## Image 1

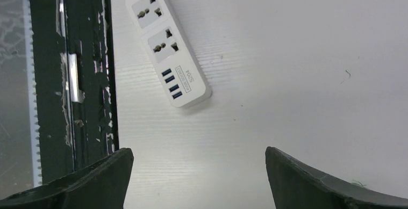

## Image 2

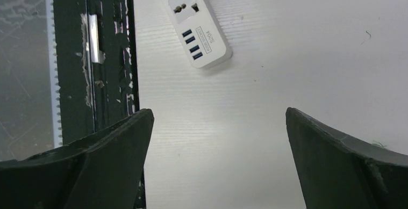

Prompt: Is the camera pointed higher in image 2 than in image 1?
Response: no

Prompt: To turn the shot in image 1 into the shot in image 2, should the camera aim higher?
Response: no

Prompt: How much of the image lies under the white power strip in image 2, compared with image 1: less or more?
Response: more

